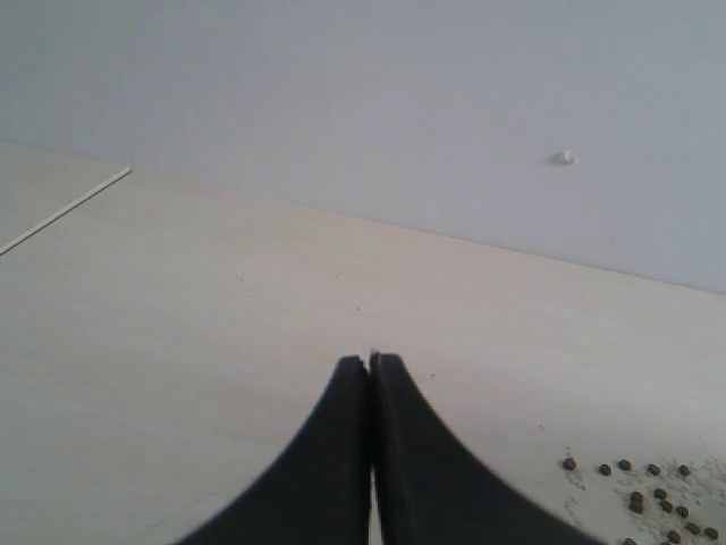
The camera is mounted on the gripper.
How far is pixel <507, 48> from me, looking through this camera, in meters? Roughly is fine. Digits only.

0.58

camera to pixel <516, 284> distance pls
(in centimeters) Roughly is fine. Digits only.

62

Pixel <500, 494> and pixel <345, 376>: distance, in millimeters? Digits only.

42

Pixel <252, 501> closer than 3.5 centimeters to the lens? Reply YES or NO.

NO

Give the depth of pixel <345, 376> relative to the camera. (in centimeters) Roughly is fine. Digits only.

10

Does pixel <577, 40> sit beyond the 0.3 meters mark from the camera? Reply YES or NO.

YES

